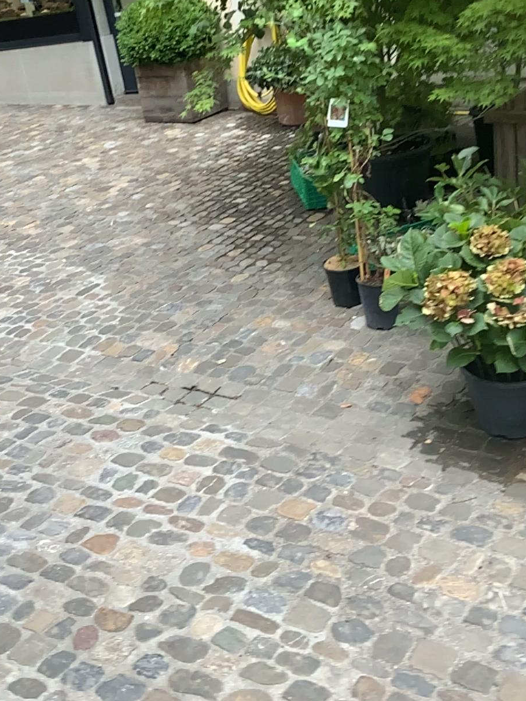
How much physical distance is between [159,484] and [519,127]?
231 centimetres

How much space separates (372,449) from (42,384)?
1.48 metres

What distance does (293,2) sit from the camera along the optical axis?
147 inches

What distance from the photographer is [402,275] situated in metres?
2.87

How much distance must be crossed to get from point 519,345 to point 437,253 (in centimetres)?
39

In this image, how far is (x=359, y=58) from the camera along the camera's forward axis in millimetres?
3572

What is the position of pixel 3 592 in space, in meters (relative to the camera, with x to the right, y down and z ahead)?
(-0.70, 0.65, 2.62)

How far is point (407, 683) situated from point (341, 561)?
18.0 inches

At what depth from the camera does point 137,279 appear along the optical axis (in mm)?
4791

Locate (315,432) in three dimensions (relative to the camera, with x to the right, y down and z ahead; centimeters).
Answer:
(18, 28, 321)

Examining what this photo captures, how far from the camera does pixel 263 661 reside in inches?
88.4

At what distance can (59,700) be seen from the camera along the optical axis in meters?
2.23

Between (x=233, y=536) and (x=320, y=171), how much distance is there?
189 centimetres

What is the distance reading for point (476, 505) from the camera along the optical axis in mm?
2705

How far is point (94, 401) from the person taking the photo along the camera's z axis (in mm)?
3626

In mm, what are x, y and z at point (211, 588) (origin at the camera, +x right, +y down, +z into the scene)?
(-134, 621, 2516)

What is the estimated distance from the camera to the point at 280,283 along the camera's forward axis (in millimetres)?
4494

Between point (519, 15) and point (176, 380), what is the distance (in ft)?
6.50
